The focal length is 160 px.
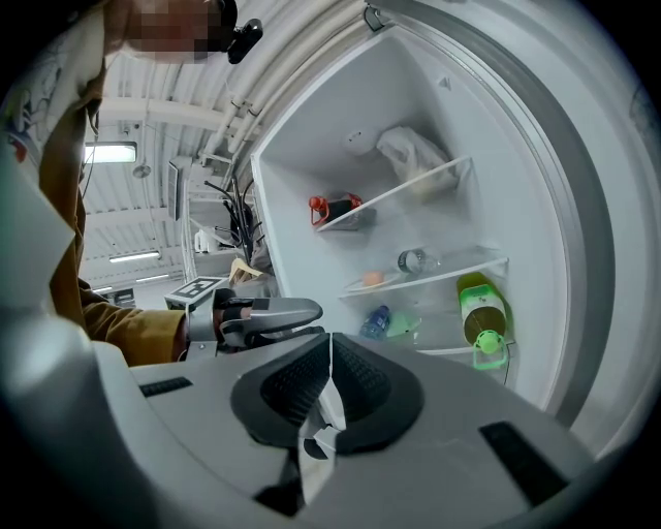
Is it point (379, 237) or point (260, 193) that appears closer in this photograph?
point (260, 193)

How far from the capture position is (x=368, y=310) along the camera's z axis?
21.24 inches

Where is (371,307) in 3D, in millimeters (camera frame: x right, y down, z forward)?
(153, 177, 561)

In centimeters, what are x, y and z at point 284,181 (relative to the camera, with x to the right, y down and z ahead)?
(-13.0, -22.3, 40.5)

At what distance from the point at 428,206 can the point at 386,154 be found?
0.802 feet

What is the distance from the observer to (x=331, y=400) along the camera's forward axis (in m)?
0.32

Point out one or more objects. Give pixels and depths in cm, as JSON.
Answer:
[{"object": "egg", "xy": [373, 278], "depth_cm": 38.9}]

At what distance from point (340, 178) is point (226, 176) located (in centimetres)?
179.8

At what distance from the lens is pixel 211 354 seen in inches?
3.99

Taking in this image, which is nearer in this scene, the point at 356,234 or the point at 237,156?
the point at 356,234

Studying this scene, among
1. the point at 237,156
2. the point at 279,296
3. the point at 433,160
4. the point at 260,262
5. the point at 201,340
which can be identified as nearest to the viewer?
the point at 201,340

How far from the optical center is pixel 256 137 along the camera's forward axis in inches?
49.91

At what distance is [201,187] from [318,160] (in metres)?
2.13

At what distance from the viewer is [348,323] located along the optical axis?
1.459ft

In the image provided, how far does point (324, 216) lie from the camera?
40.2 cm

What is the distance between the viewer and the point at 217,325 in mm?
129

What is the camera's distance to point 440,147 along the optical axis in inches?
12.41

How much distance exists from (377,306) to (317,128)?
0.62 m
